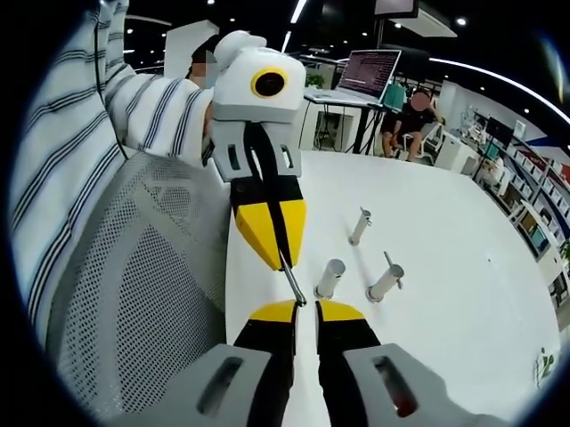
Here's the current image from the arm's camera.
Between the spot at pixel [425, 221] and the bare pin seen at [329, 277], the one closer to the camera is the bare pin seen at [329, 277].
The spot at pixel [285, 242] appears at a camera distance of 127 millimetres.
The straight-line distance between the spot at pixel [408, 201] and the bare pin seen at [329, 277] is 349 millimetres.
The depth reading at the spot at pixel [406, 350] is 165 millimetres.
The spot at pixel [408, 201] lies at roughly 414 millimetres from the camera.
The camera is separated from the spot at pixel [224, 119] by 134 millimetres.
